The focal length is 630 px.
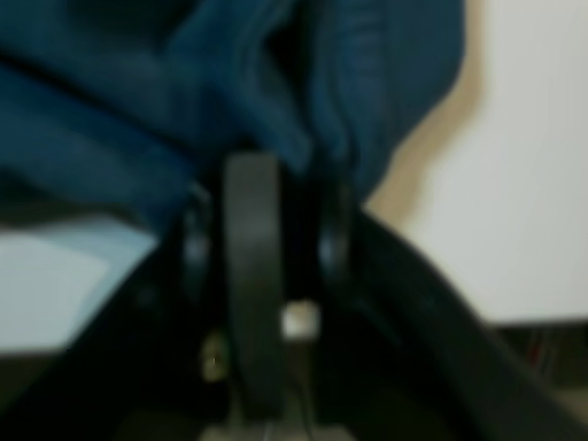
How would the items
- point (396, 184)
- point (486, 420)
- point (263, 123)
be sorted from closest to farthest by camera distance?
1. point (486, 420)
2. point (263, 123)
3. point (396, 184)

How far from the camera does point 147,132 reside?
11.2 cm

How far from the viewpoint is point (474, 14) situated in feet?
0.467

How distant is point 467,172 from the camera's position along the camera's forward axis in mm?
152

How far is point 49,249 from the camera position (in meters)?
0.127

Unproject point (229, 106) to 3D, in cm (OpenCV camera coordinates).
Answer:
(-1.1, -2.0, 10.9)

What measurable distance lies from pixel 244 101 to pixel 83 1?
0.099ft

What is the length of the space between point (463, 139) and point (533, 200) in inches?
1.05

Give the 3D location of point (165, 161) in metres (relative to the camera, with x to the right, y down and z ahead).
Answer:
(-0.023, -0.010, 0.111)

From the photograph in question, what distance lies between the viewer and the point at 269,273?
93mm

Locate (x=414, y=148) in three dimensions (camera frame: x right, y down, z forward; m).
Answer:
(0.028, -0.016, 0.146)

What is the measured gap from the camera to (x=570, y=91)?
154mm

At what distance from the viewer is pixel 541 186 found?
15.9 centimetres

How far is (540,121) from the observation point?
0.154 meters

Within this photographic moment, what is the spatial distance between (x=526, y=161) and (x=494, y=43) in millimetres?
30

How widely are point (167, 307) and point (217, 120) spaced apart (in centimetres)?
4.2

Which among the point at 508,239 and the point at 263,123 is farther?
the point at 508,239

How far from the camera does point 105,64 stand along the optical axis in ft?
0.347

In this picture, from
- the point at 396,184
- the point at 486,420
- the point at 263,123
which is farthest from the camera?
the point at 396,184

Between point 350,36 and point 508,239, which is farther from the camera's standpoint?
point 508,239

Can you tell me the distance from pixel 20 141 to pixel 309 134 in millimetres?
49
